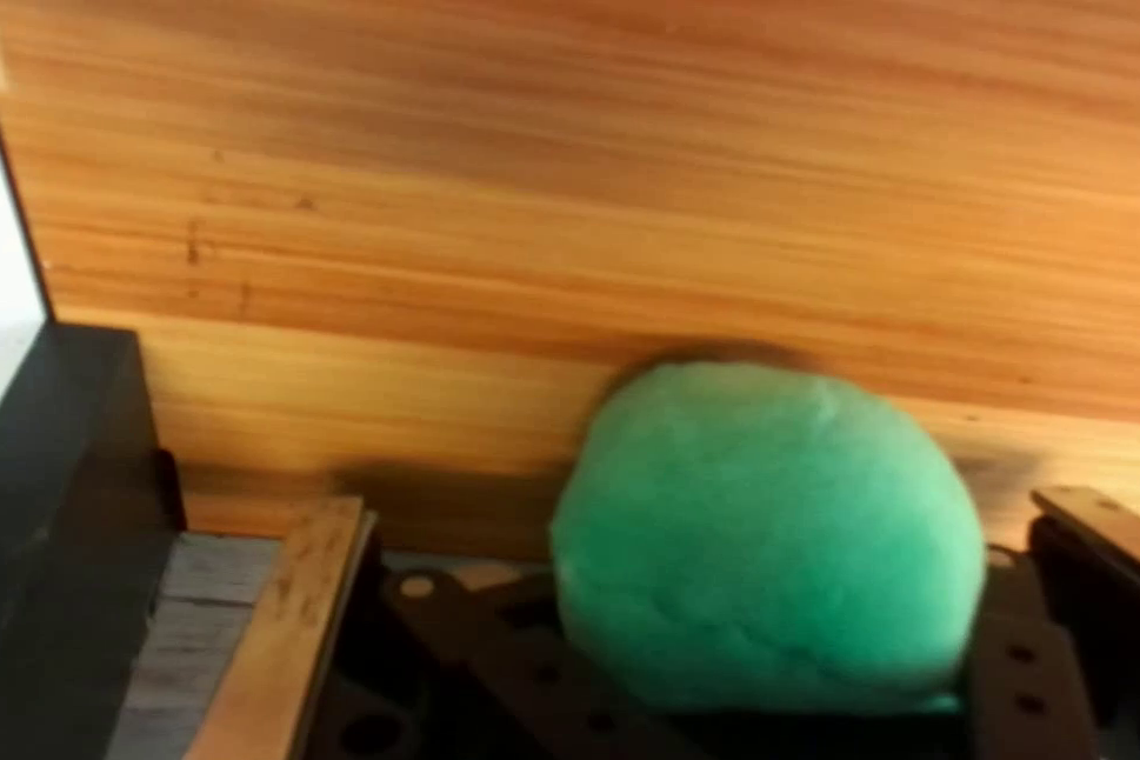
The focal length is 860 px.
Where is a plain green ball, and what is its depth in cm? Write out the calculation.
Pixel: (770, 554)
Edge pixels: (552, 535), (982, 540)
Size in pixels = sqrt((982 - 552)**2 + (540 - 535)**2) = 430 px
Real size ~ 5.1 cm
Depth = focal length * real size / size in pixels = 860 * 5.1 / 430 = 10.2 cm
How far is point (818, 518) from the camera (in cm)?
9.7
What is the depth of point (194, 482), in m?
0.13
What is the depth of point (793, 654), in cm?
9.4
